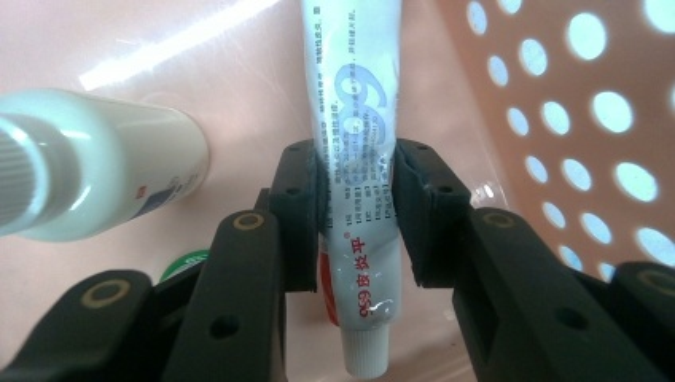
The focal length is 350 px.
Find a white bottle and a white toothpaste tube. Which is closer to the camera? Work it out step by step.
White bottle: at (96, 174), depth ~ 6.4 cm
White toothpaste tube: at (355, 159), depth ~ 9.4 cm
Comparison: 6.4 < 9.4
Closer to the camera: white bottle
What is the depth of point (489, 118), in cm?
11.0
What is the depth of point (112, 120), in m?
0.069
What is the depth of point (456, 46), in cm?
10.8
